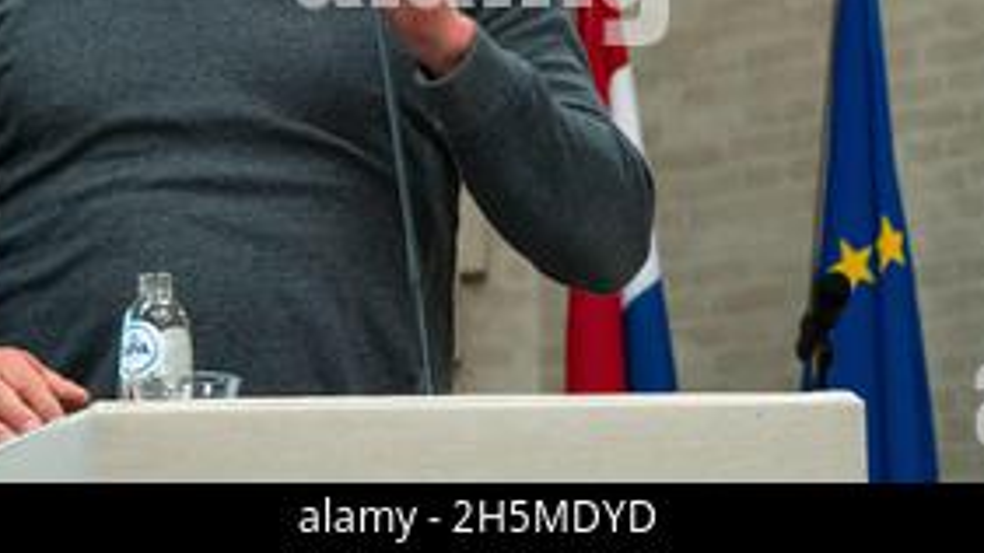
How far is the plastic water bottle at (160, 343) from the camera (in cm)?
443.8
